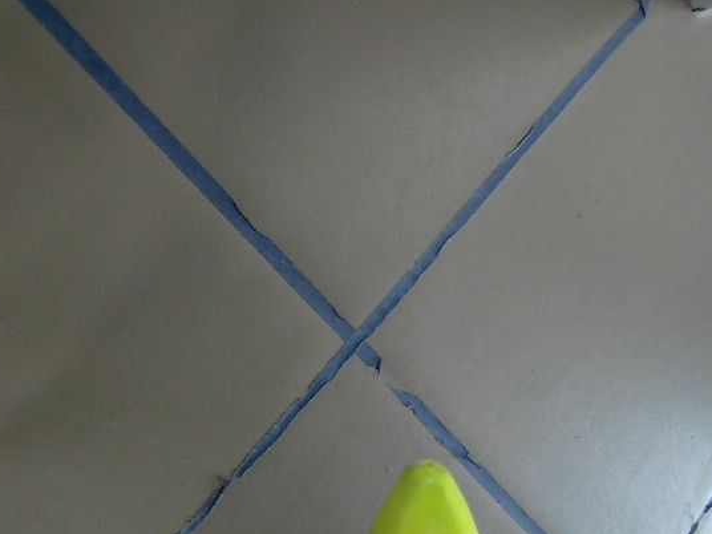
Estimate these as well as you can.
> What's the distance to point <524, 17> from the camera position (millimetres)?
411 mm
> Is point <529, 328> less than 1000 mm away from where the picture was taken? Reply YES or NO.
YES
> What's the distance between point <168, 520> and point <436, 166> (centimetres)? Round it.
26 cm
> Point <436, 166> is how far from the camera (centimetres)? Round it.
39 cm
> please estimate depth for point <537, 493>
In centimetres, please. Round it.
46 cm
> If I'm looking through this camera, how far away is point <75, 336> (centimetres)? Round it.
30 cm
